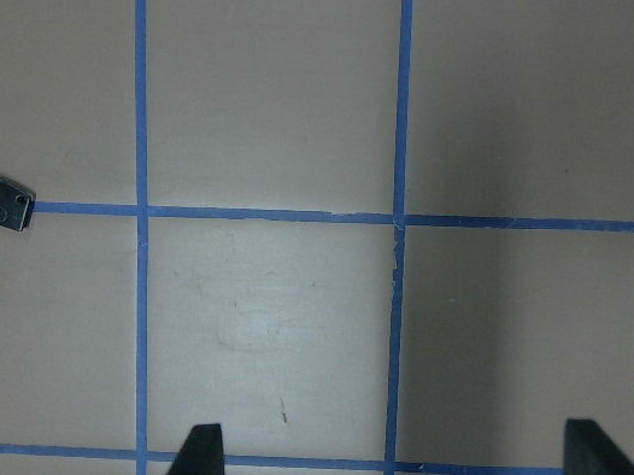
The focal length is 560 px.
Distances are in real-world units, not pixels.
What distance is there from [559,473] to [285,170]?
0.39 m

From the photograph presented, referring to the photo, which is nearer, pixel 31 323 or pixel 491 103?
pixel 491 103

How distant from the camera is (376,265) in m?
0.52

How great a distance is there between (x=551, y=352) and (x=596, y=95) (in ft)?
0.79

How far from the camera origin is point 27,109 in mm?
529

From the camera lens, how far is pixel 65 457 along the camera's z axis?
22.15 inches

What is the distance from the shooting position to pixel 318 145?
513 millimetres

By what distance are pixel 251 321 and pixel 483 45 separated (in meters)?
0.33

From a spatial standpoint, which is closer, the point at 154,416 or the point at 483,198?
the point at 483,198

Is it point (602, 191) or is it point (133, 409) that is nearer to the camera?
point (602, 191)

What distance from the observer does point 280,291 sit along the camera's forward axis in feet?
1.74

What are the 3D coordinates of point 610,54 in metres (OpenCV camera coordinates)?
(0.262, -0.164, 0.485)

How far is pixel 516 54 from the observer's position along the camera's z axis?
491 mm

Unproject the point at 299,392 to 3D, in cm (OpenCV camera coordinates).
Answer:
(-1.6, 14.8, 53.8)

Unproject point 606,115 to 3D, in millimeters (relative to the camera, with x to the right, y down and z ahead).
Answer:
(262, -111, 491)

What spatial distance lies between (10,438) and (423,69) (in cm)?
53.2

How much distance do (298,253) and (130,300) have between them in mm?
166

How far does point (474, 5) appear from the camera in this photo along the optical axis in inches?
19.27

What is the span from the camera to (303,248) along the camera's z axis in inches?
20.63

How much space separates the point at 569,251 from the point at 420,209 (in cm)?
14.4

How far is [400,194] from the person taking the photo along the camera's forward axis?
512 millimetres
